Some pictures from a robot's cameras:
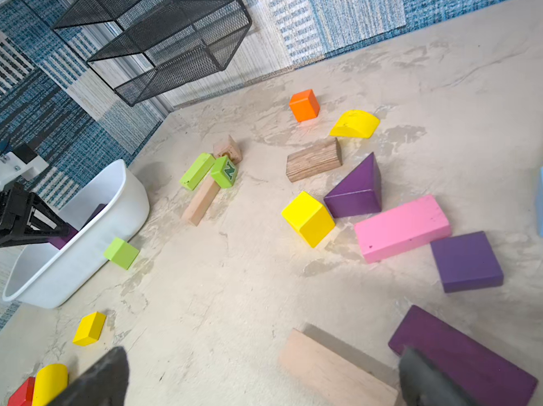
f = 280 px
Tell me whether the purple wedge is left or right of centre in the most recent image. right
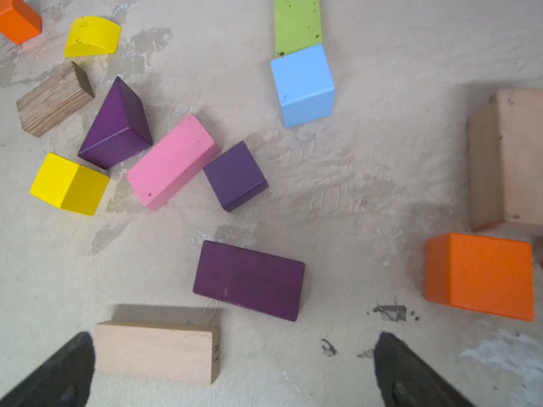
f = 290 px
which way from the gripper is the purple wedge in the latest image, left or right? left
